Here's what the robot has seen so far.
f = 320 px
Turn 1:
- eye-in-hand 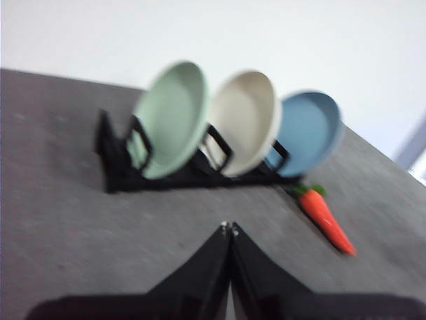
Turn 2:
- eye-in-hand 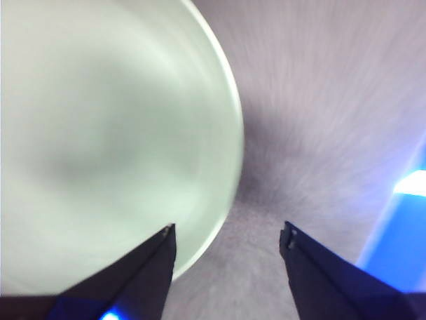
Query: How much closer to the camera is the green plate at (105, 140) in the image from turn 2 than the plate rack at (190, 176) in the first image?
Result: 14.2 inches
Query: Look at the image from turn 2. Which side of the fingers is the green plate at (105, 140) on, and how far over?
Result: left by 3.0 inches
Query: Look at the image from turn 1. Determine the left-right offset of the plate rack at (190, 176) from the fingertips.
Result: left by 2.7 inches
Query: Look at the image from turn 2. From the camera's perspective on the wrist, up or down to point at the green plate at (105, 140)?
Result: up
